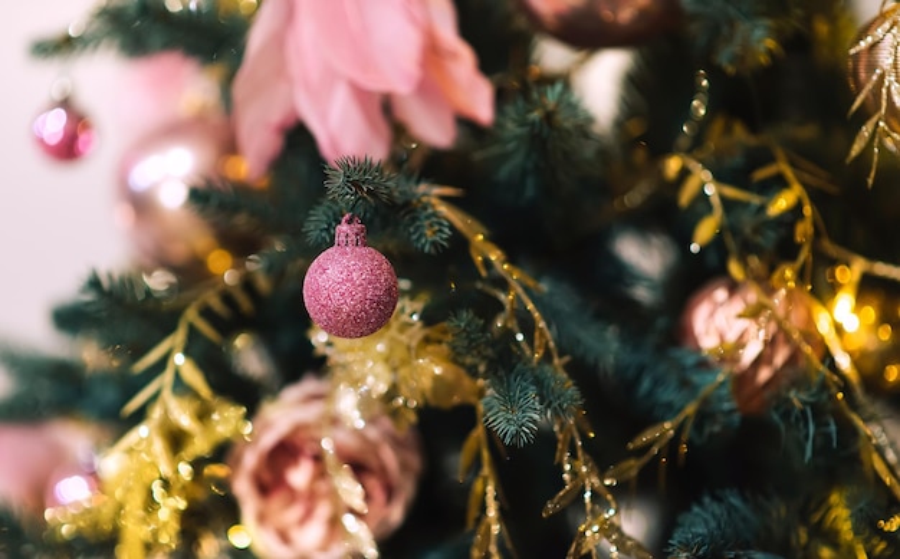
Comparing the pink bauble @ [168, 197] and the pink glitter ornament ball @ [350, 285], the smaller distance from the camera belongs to the pink glitter ornament ball.
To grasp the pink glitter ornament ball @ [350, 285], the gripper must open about 3.4cm.
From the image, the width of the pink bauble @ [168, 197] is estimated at 7.9cm.
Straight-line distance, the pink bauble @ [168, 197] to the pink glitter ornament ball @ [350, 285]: 27.1cm.
